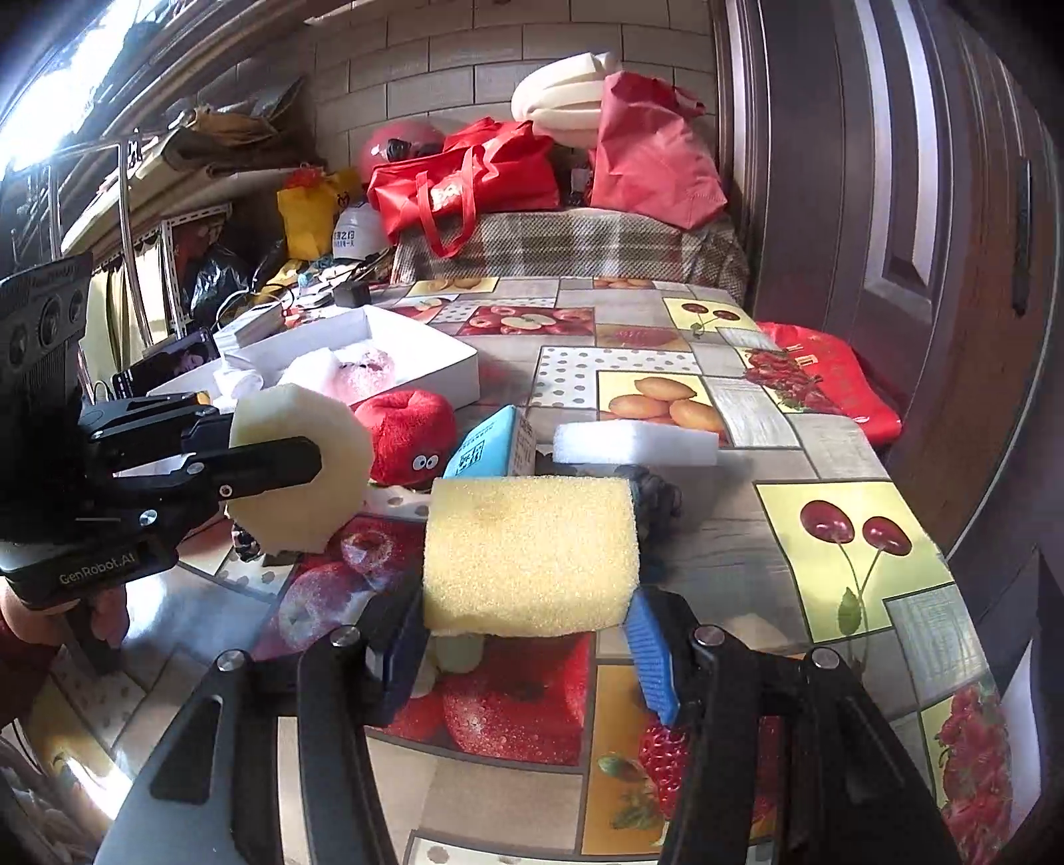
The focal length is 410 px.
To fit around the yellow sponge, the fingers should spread 56 mm.
